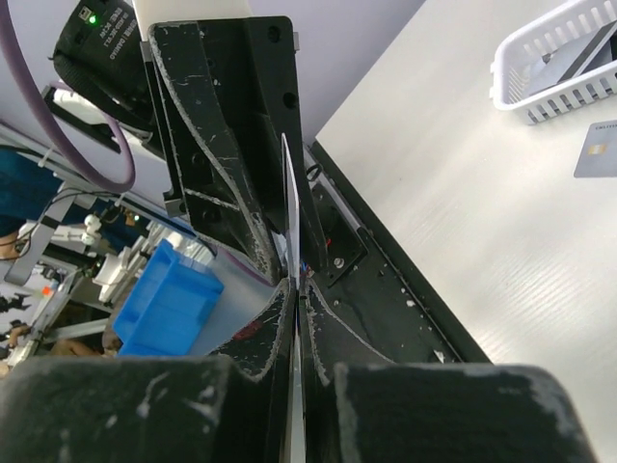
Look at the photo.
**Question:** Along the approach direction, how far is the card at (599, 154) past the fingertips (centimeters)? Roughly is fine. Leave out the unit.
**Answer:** 16

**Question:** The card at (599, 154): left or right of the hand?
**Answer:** right

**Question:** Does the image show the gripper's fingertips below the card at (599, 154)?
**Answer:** yes

